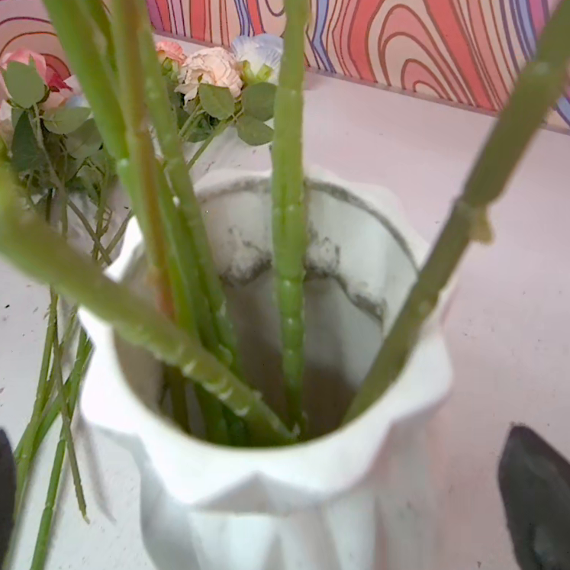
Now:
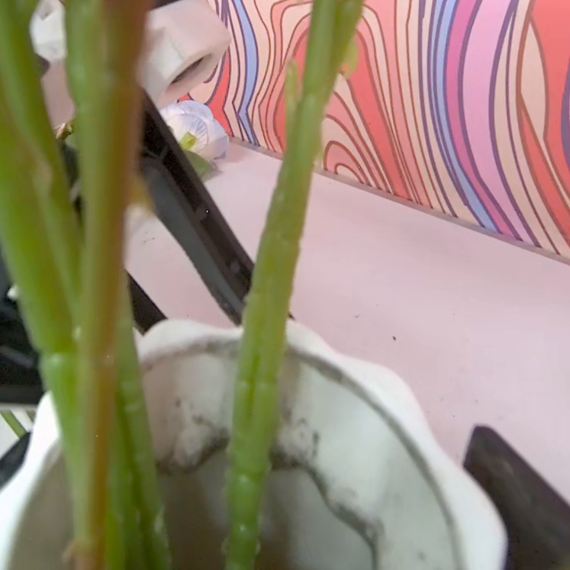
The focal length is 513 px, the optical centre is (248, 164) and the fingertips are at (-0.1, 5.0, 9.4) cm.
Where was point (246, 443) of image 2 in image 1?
[284, 255]
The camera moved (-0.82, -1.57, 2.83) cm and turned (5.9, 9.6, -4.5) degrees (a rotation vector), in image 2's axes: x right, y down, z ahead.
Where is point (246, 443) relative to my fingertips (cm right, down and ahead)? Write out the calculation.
Same point in image 1: (284, 255)
Lens distortion: small, but non-square pixels can throw off triangulation
Estimated depth ≈ 8.4 cm
Right of the camera ≈ 0.0 cm
Down from the camera ≈ 4.3 cm
Offset = (right, down, depth) - fingertips = (0.0, 4.3, 8.4) - (-0.1, 5.0, 9.4) = (0.1, -0.7, -1.0) cm
Would closing now pinch that exact spot? maybe
